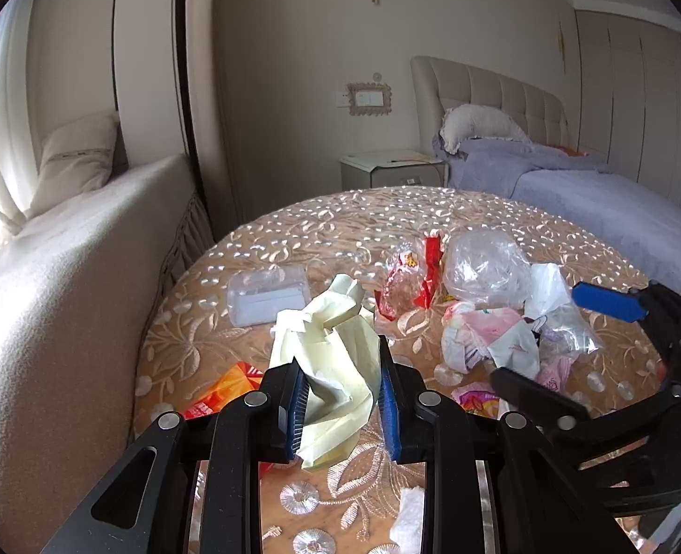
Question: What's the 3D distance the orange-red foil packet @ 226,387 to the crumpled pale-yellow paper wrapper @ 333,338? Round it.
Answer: Roughly 4 inches

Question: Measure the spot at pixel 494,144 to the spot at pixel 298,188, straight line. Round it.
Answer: Roughly 43 inches

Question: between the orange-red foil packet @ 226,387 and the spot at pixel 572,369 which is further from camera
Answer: The spot at pixel 572,369

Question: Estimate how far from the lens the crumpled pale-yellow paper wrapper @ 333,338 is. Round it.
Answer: Roughly 4 inches

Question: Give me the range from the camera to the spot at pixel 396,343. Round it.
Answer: Roughly 10 inches

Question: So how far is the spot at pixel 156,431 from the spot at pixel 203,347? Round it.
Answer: Roughly 8 inches

